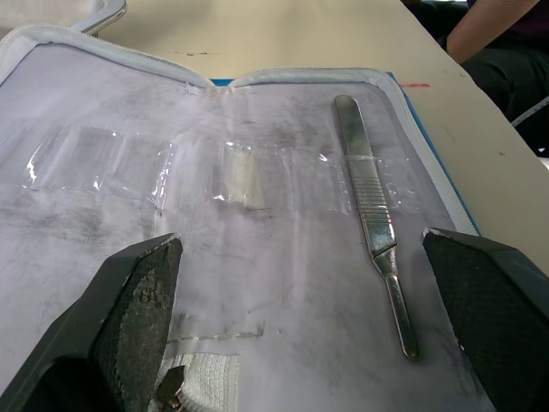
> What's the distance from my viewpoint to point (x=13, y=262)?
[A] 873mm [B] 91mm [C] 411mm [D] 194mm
[B] 91mm
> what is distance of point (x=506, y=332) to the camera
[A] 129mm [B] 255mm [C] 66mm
[C] 66mm
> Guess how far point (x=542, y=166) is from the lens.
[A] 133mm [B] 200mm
[A] 133mm
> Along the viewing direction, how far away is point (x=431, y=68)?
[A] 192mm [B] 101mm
[A] 192mm
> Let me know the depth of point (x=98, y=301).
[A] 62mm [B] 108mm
[A] 62mm
